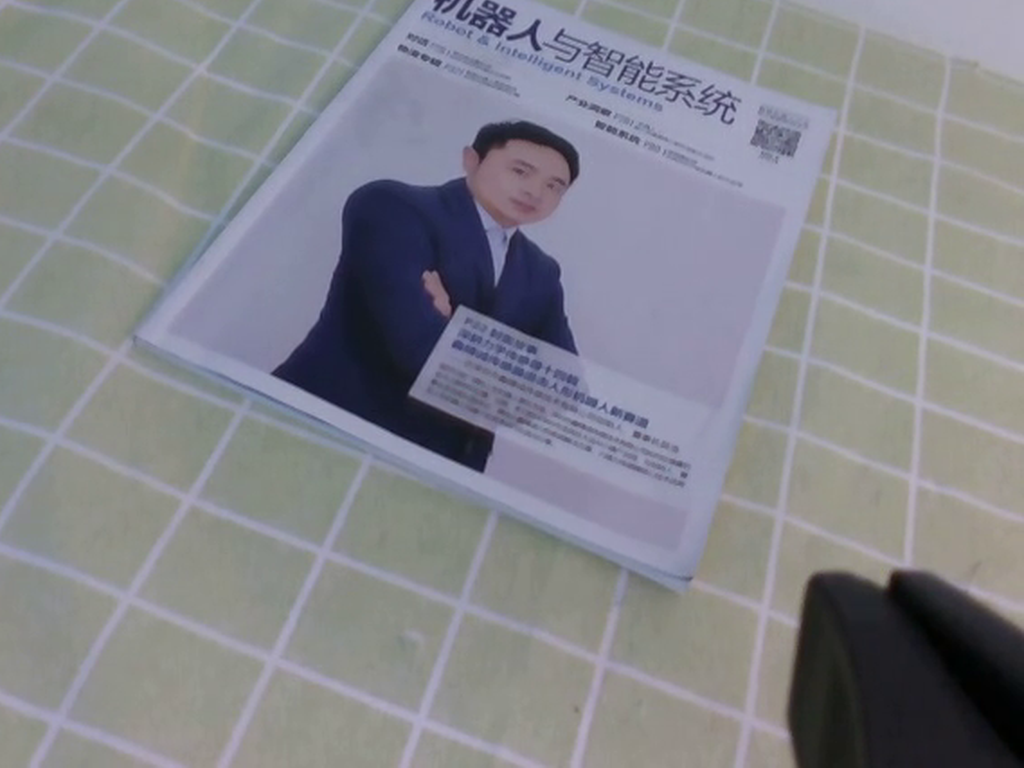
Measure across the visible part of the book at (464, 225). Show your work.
True size: about 21.0 cm
Opposite edges: (292, 151), (762, 353)
Size in pixels = sqrt((762 - 292)^2 + (353 - 151)^2) = 512 px
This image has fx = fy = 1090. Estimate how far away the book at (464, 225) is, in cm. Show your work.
Depth = focal length * true size / size in pixels = 1090 * 21.0 / 512 = 44.7 cm
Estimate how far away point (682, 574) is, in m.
0.368
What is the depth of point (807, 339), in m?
0.448
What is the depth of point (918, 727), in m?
0.083
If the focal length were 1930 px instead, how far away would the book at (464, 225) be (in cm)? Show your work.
Depth = focal length * true size / size in pixels = 1930 * 21.0 / 512 = 79.2 cm
